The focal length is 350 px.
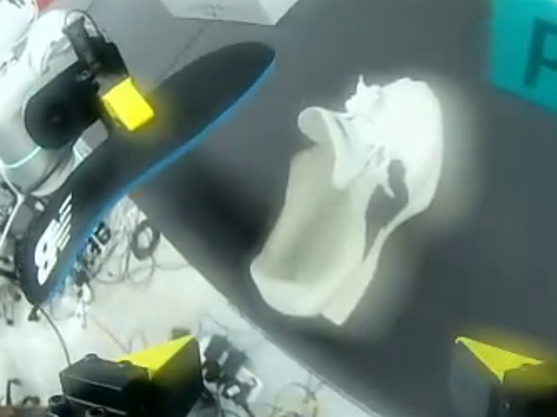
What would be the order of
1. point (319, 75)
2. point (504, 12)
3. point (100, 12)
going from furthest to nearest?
point (100, 12)
point (319, 75)
point (504, 12)

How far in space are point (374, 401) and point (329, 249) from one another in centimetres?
16.6

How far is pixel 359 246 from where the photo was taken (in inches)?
11.39

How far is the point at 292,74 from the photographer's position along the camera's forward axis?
51.2cm

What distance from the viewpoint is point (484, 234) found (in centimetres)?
31.3

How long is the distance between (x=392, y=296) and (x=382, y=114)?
184 millimetres

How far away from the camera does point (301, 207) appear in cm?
31.1

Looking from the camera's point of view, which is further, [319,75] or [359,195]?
[319,75]

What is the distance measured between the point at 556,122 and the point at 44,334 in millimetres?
2583

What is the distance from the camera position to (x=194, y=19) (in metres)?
0.73

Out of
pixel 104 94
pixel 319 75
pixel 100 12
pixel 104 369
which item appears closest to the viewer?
pixel 104 369

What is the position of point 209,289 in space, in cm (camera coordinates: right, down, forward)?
(-27.8, 31.5, 135.4)

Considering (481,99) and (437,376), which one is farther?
(481,99)

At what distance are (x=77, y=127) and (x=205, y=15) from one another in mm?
525

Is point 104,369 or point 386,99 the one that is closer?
point 104,369

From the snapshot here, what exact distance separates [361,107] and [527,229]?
0.699 ft

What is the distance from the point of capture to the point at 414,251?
0.34 meters

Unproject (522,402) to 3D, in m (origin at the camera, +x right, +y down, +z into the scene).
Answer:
(0.051, 0.042, 0.053)

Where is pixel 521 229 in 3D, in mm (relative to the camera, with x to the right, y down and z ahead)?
(244, 20, 296)

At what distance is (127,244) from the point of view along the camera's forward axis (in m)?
1.68

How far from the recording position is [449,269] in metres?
0.32

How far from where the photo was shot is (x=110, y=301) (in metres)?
1.61

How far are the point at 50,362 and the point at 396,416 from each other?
7.351 feet
